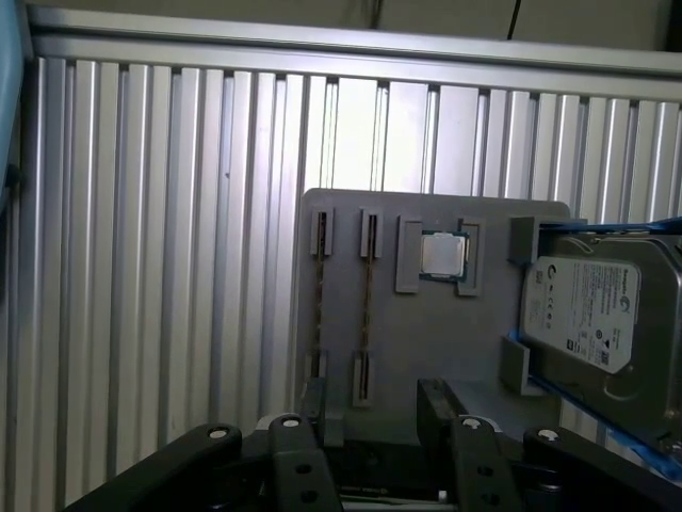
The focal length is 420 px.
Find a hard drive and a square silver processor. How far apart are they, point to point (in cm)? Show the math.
Hard drive: pixel (602, 293), depth ≈ 23.0 cm
Square silver processor: pixel (443, 250), depth ≈ 31.3 cm
Offset across the image ≈ 7.3 cm
Depth offset = 31.3 − 23.0 = 8.3 cm
Distance = √(offset across the image² + depth offset²) = √(7.3² + 8.3²) = 11.1 cm
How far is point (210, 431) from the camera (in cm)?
10.3
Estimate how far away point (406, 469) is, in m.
0.275
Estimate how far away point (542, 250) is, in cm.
29.2
